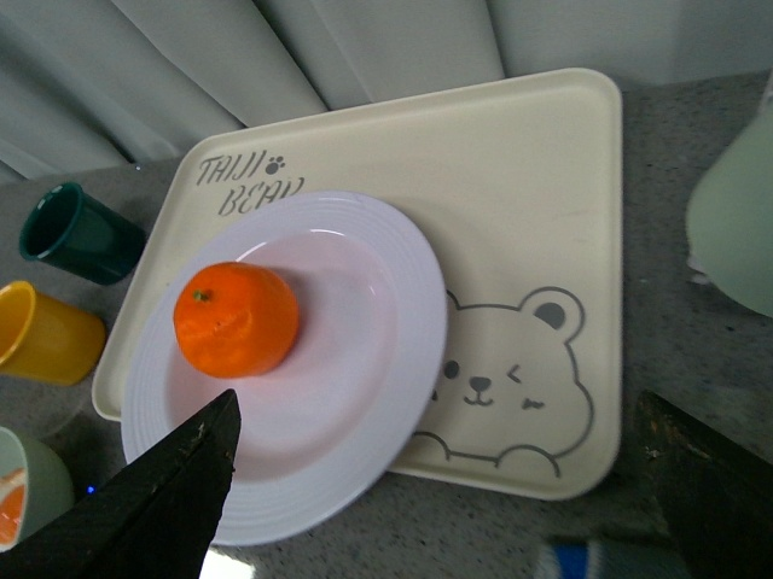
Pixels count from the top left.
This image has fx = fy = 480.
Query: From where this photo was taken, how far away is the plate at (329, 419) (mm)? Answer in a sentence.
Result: The plate at (329, 419) sits 294 mm from the camera.
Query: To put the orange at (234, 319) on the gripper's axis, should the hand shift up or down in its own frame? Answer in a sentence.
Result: In the end effector's frame, pointing straight at the orange at (234, 319) requires the gripper to move down.
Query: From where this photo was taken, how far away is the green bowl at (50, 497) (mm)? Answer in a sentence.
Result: The green bowl at (50, 497) sits 318 mm from the camera.
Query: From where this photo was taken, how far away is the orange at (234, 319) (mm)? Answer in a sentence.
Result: The orange at (234, 319) sits 280 mm from the camera.
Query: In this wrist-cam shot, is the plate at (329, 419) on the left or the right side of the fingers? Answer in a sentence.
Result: The side of the gripper that the plate at (329, 419) is on is the left.
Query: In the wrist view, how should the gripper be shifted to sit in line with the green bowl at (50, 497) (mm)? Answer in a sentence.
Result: In the plane normal to the approach direction, the tool must move to align with the green bowl at (50, 497) by 233 mm to the left and 206 mm down.
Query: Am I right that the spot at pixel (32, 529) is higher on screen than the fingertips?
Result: No.
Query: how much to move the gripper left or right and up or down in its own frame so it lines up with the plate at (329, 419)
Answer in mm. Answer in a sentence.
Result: The in-plane displacement from the gripper axis to the plate at (329, 419) amounts to 44 mm to the left and 143 mm down.
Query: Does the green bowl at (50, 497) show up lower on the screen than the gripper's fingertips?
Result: Yes.
